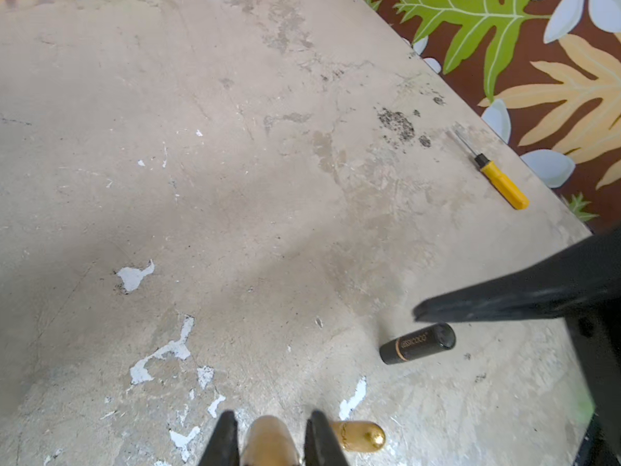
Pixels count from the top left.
Q1. Could you estimate how far the point at (594,378) is from the camera, in inches? Roughly is fine. Don't use digits.
A1. Six inches.

Q2. What is the distance between the camera and the point at (454,15), in inches? Roughly is fine. Don't use digits.
A2. Twenty-four inches.

Q3. how far the point at (454,15) from the point at (386,88)
Use inches. Roughly is fine. Don't use digits.
A3. Eight inches.

Q4. distance from the point at (488,107) to the point at (594,378), in inches? Roughly is fine. Don't use digits.
A4. Twenty-three inches.

